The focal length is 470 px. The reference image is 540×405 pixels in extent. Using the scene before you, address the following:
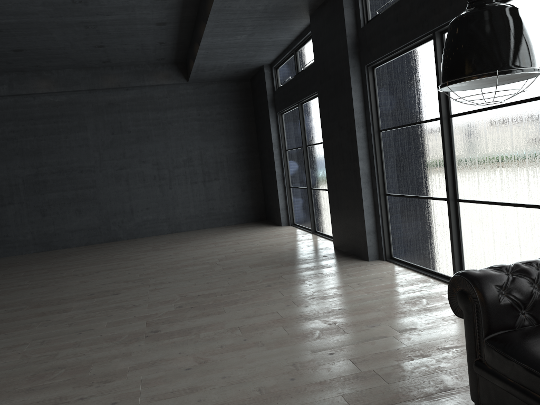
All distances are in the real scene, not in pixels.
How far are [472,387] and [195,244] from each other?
25.5 feet

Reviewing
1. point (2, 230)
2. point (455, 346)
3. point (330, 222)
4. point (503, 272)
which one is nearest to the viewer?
point (503, 272)

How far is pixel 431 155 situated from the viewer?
17.1 feet

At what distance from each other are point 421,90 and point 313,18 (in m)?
2.91

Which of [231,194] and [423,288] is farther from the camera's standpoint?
[231,194]

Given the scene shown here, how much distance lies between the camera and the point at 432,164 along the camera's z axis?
522cm

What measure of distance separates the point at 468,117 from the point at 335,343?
2518 mm

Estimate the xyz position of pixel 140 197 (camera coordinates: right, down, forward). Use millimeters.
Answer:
(-3327, -7, 11968)

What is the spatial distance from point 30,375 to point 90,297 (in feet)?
8.09

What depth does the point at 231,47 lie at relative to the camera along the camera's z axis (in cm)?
901

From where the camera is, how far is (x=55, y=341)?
4.64 m

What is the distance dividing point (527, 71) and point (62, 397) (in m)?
3.53

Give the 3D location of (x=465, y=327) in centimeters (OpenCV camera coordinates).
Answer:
(110, 73, 263)

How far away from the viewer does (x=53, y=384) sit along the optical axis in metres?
3.64

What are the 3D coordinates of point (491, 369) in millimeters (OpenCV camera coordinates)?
(1161, 901, 2448)

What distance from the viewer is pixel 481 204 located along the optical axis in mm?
4508

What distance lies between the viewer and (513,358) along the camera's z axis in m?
2.28

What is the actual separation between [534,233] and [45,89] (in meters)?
10.9

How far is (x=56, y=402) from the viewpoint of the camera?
3.33m

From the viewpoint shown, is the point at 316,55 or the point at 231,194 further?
the point at 231,194

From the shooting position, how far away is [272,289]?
223 inches

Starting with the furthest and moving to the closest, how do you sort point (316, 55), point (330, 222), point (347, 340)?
point (330, 222)
point (316, 55)
point (347, 340)

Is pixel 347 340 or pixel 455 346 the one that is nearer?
pixel 455 346
